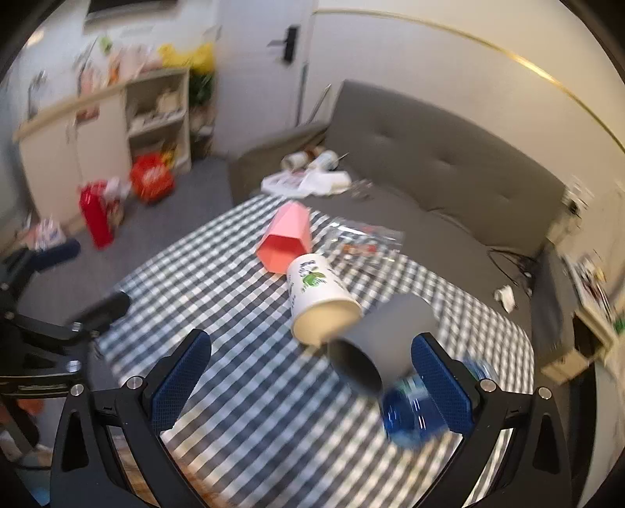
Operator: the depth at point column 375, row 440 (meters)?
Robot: Approximately 0.178 meters.
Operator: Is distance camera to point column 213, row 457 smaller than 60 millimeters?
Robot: No.
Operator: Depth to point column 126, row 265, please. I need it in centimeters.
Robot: Approximately 89.2 centimeters.
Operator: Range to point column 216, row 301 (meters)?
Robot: Approximately 0.267 meters.
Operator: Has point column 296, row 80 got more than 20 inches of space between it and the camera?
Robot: Yes.
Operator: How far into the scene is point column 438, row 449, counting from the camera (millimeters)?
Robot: Approximately 167 millimeters.
